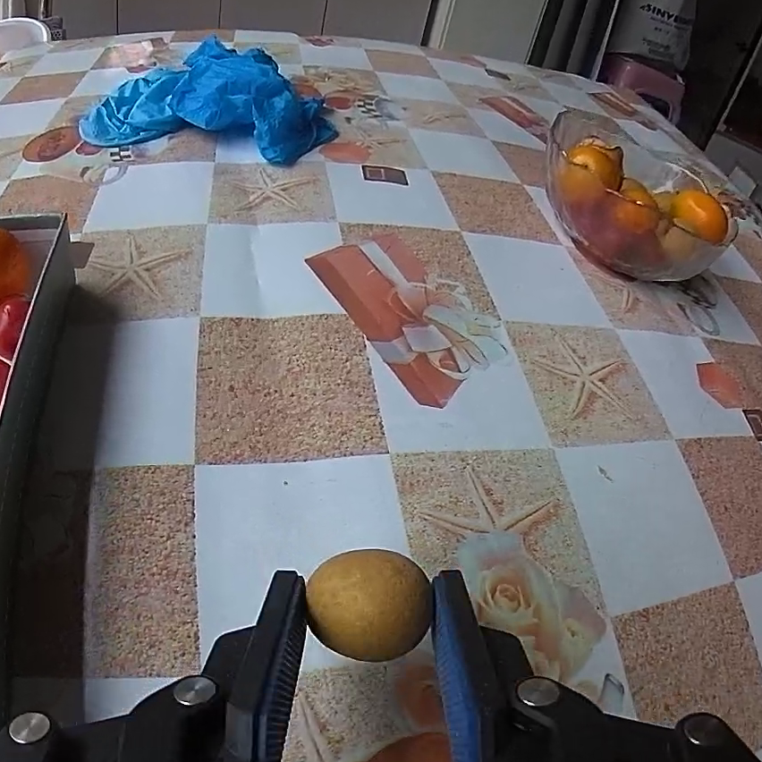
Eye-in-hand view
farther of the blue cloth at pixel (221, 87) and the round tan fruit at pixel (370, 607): The blue cloth.
